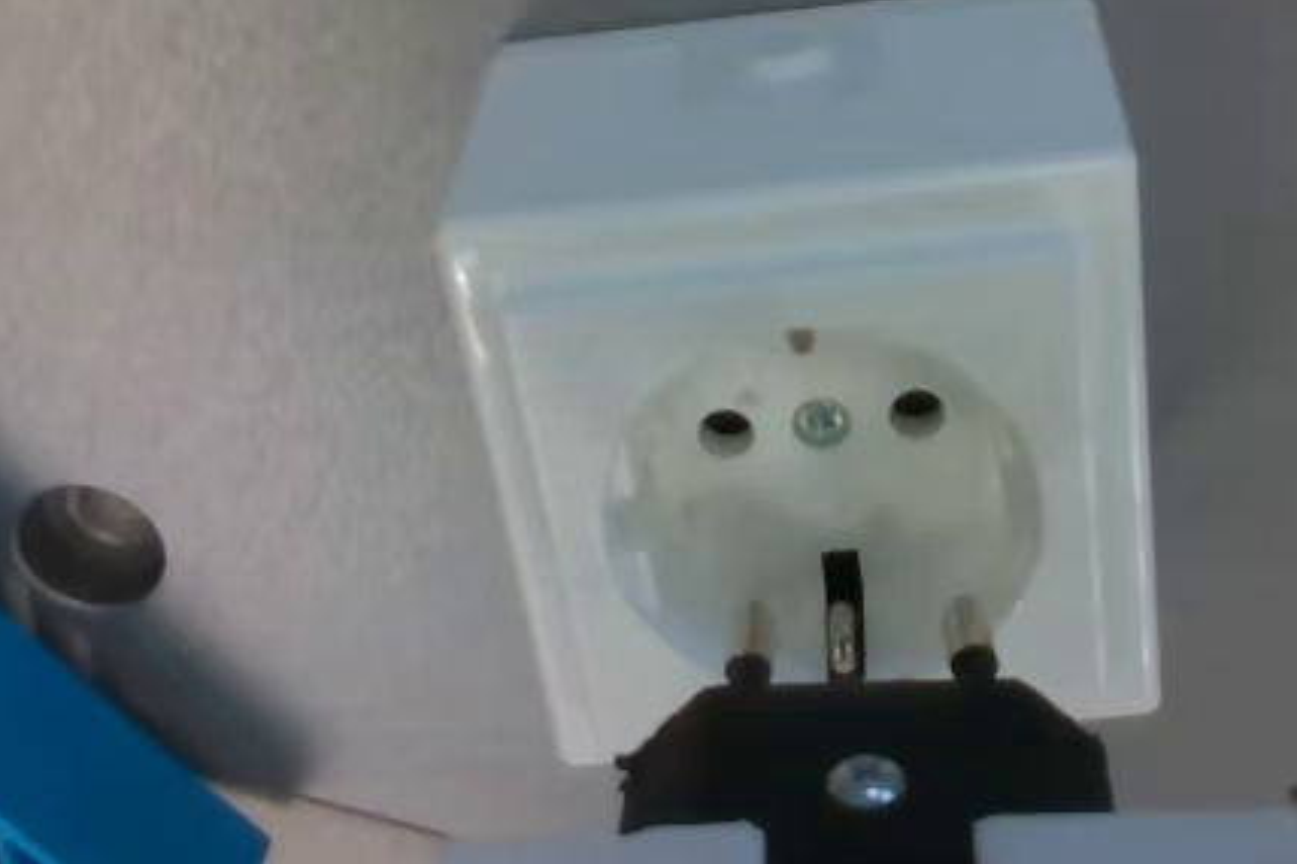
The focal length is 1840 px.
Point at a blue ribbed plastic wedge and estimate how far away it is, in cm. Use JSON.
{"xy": [13, 804], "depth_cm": 21.2}
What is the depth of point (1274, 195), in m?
0.20
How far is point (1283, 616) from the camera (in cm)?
23.2
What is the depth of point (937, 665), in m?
0.17
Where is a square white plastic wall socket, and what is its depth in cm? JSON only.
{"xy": [795, 274], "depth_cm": 15.3}
